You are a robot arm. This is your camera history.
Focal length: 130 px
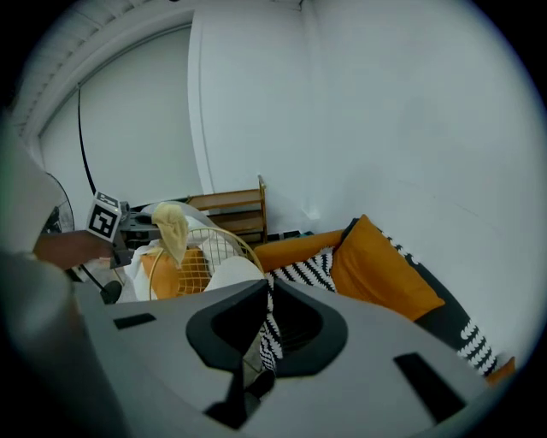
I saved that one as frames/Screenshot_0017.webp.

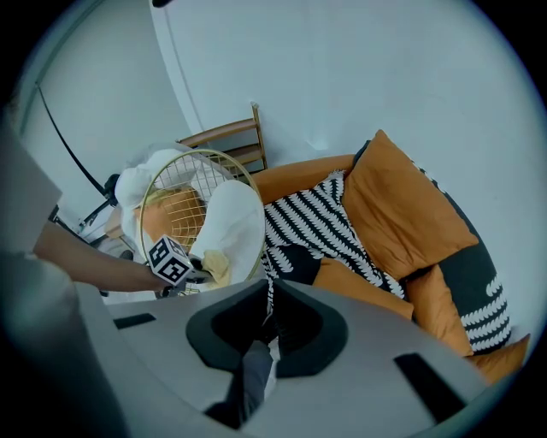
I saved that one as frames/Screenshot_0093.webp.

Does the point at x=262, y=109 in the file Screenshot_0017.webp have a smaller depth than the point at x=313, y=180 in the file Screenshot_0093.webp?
no
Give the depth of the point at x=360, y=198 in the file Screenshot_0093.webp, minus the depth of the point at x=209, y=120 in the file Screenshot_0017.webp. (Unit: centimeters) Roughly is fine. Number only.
-40
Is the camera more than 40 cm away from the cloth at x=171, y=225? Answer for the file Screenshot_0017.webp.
no
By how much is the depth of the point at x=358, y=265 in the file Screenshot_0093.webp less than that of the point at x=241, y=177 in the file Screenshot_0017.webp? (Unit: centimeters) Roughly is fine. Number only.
78
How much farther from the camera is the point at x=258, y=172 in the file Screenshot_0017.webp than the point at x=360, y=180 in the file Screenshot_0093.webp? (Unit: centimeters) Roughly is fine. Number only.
73
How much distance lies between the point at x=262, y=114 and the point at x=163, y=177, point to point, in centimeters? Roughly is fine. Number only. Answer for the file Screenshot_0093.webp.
93
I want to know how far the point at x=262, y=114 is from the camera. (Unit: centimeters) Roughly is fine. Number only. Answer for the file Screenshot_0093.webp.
94
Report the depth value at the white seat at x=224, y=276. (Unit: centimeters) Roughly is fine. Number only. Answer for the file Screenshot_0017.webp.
50
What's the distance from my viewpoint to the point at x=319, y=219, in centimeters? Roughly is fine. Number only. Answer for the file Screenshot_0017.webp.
129
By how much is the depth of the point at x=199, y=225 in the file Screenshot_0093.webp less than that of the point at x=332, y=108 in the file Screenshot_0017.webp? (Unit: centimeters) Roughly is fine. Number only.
22
